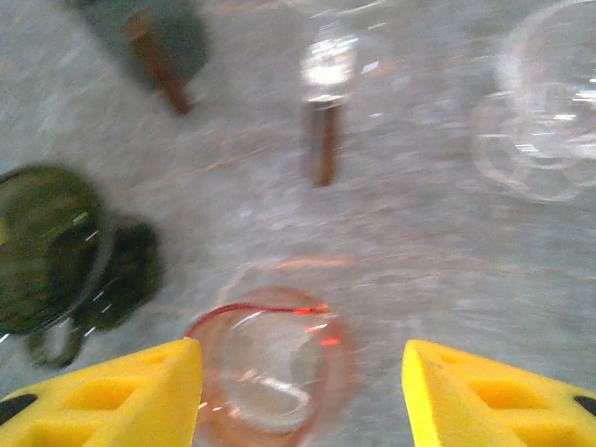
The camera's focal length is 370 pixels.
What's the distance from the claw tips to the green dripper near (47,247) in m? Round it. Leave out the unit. 0.22
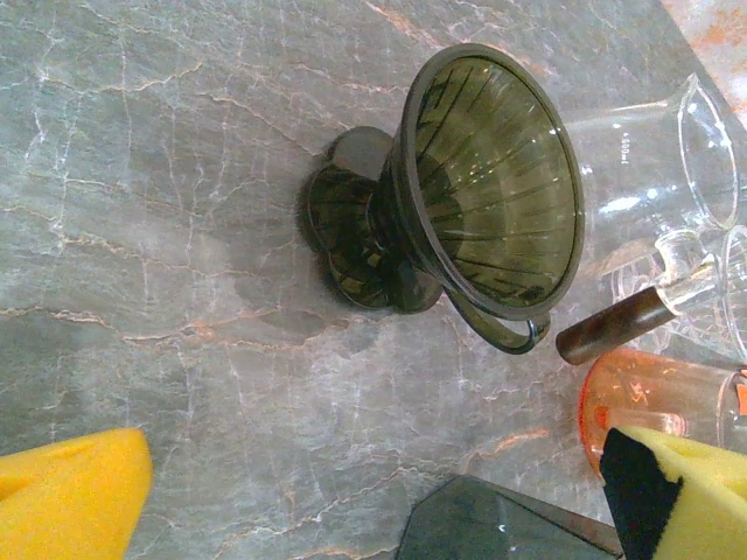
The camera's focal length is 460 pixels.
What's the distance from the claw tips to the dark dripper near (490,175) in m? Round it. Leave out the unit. 0.16
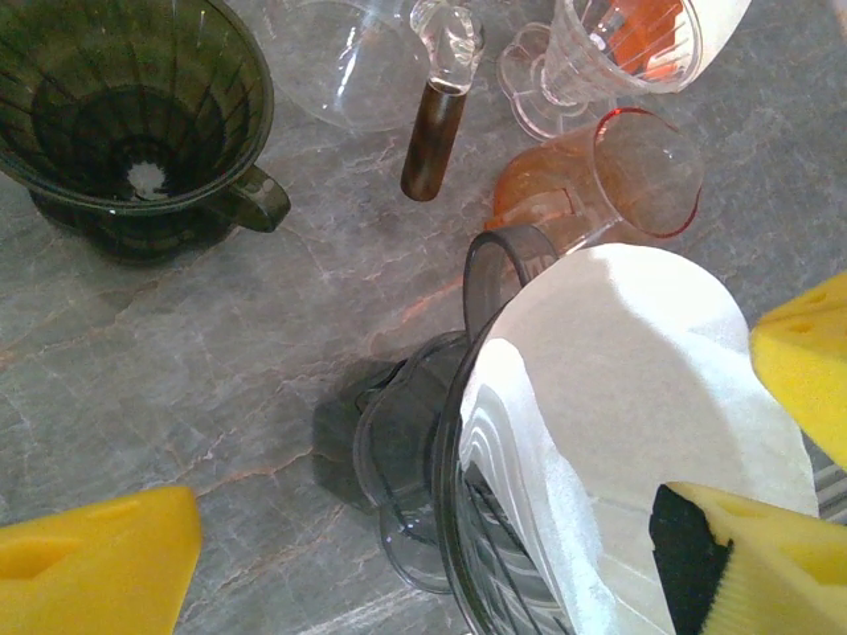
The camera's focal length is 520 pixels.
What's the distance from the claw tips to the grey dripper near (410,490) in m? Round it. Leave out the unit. 0.09
